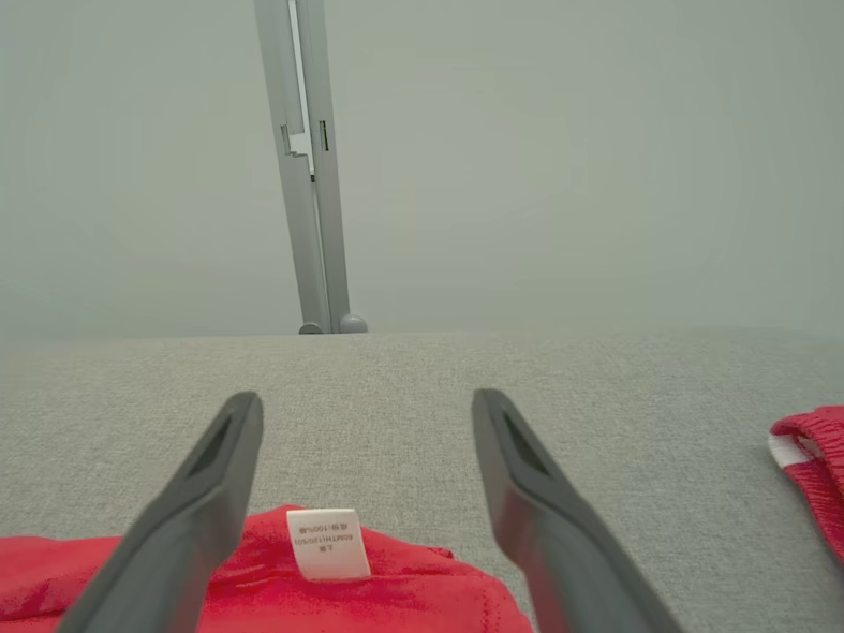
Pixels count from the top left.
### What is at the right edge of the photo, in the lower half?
Red fabric with a white part

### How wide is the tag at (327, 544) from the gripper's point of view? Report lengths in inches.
about 1.1 inches

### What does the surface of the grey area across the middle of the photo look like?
Finely speckled, like woven fabric

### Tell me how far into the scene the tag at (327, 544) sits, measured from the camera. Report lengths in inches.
about 7.7 inches

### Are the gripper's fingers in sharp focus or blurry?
Blurry

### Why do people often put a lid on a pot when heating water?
A lid keeps heat in, so the water boils sooner.

